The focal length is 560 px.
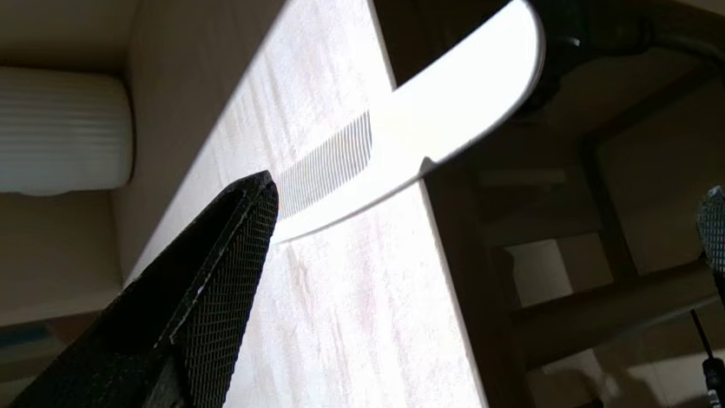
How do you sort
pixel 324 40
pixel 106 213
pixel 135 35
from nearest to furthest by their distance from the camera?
pixel 324 40 < pixel 135 35 < pixel 106 213

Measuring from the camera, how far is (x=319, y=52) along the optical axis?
20.0cm

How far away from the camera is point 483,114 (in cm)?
12.8

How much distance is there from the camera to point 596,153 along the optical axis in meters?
0.977

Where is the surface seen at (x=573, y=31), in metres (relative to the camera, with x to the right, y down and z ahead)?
(0.061, -0.051, 0.159)

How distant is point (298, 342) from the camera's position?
22.7cm

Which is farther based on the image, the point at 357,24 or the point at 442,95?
the point at 357,24

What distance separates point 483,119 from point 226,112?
179 millimetres

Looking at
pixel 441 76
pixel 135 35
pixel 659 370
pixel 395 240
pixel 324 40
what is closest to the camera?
pixel 441 76

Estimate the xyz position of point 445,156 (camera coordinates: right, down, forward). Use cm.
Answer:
(2.1, -1.2, 14.0)

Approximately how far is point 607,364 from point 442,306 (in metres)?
0.925

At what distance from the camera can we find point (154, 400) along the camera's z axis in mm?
73

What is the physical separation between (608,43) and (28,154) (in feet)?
1.336

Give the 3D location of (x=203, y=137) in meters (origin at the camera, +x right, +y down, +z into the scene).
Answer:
(-0.083, -0.035, 0.314)

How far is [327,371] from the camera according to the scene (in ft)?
0.679

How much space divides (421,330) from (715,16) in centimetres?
23.9

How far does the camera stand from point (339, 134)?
7.34 inches

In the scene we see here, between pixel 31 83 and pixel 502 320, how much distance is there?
15.95 inches

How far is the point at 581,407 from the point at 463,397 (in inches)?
38.66

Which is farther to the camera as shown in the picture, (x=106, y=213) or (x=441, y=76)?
(x=106, y=213)

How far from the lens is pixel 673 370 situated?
842mm

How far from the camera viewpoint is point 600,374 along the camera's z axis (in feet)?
3.115

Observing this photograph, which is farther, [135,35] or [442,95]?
[135,35]
